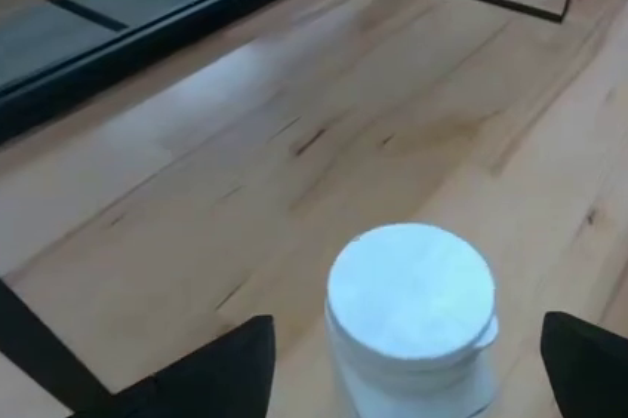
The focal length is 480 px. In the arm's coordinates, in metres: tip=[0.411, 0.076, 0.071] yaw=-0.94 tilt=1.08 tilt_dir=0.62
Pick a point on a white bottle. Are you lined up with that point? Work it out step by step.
White bottle: at (411, 283)
Spot straight below the gripper: (408, 336)
Error right in the picture ≈ 0.000 m
Error up in the picture ≈ 0.010 m
Picture right, in the arm's axes = (cos(yaw), sin(yaw)) = (cos(-0.94), sin(-0.94)) = (0.590, -0.808)
Picture up, in the arm's axes = (-sin(yaw), cos(yaw)) = (0.808, 0.590)
Move = error right × picture right + error up × picture up = 0.000 × (0.590, -0.808) + 0.010 × (0.808, 0.590) = (0.008, 0.006) m
New position = tip + move = (0.411, 0.076) + (0.008, 0.006) = (0.419, 0.082) m
Distance to move = √(0.008² + 0.006²) = 0.010 m
Lined up (within 0.02 m)? 0.010 < 0.02, so yes
